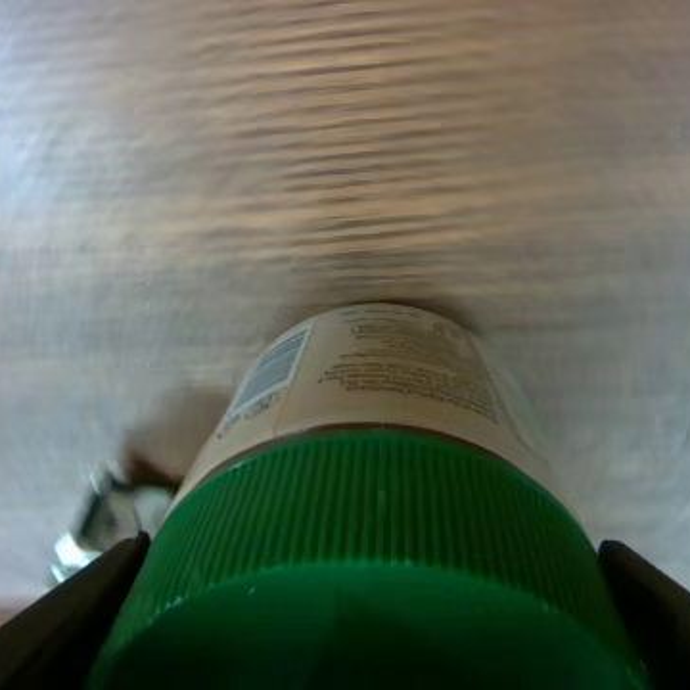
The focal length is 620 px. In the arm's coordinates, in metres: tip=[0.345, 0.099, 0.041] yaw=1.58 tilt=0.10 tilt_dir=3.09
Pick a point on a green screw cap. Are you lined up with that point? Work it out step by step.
Green screw cap: pixel (363, 556)
Where the gripper would land: (373, 416)
Offset right in the image ≈ -0.001 m
Offset up in the image ≈ 0.027 m (measured parallel to the ground, though from here the point appears below the landing spot)
Image right, in the arm's axes = (cos(yaw), sin(yaw)) = (cos(1.58), sin(1.58)) = (-0.009, 1.000)
Image up, in the arm's axes = (-sin(yaw), cos(yaw)) = (-1.000, -0.009)
Move = offset right × image right + offset up × image up = -0.001 × (-0.009, 1.000) + 0.027 × (-1.000, -0.009) = (-0.027, -0.001) m
Target = tip + move = (0.345, 0.099) + (-0.027, -0.001) = (0.318, 0.098) m
Distance to move = √((-0.027)² + (-0.001)²) = 0.027 m
Lined up (within 0.02 m)? 0.027 ≥ 0.02, so no
